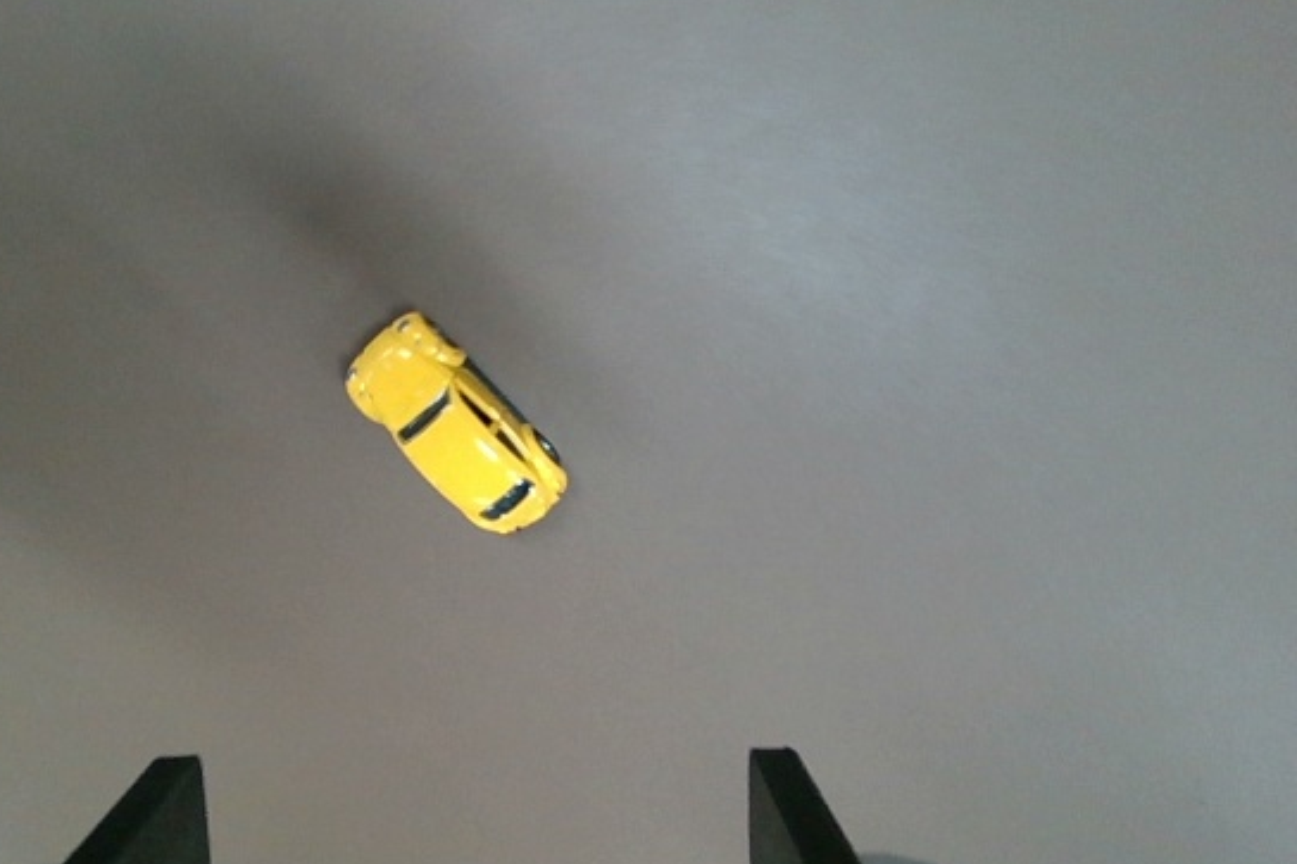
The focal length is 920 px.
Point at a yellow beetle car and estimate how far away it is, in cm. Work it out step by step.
Position in the image: (410, 382)
Edges: (372, 340), (541, 515)
Span in the image = sqrt((541 - 372)^2 + (515 - 340)^2) = 243 px
True span ≈ 9.7 cm
Distance = focal length * true span / span in the image = 920 * 9.7 / 243 = 36.7 cm
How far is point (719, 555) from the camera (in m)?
0.418
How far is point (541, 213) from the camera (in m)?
0.379
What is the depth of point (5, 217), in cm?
39.3
